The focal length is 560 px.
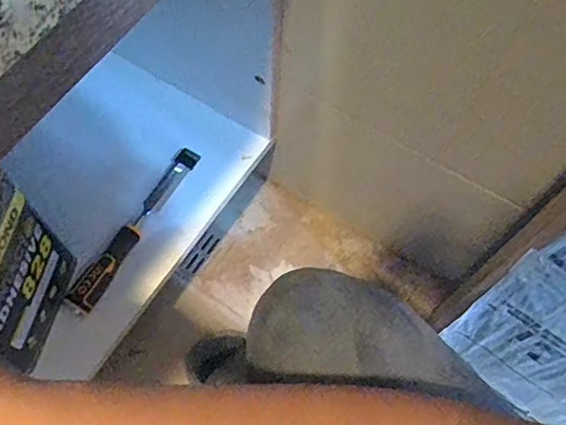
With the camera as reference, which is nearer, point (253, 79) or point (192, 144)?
point (253, 79)

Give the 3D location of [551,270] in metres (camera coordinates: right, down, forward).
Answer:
(0.232, 0.050, 0.489)

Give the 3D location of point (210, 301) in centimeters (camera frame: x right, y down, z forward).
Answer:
(-11.9, 14.5, 90.6)

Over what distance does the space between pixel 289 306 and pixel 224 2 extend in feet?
1.41

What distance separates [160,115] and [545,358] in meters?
0.60

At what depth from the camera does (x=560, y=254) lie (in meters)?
0.46

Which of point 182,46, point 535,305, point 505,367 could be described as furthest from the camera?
point 182,46

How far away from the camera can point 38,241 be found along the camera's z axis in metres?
0.62

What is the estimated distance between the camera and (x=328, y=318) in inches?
14.74

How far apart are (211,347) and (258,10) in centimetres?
46.8

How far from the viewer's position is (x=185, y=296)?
907 millimetres

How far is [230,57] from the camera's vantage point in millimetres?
735

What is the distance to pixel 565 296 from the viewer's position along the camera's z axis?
502mm

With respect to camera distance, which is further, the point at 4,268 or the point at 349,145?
the point at 349,145

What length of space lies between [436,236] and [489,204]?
5.69 inches

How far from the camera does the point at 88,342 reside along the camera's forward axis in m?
0.72

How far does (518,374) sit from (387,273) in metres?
0.29

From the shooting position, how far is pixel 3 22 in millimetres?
257

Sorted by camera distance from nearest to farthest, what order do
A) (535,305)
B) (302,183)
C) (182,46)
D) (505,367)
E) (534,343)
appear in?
(535,305) → (534,343) → (505,367) → (182,46) → (302,183)

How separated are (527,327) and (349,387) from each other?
358 mm

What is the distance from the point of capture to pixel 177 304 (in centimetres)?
89.8

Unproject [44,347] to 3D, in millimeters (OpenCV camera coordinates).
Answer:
(-308, 174, 712)

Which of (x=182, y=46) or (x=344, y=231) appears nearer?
(x=182, y=46)
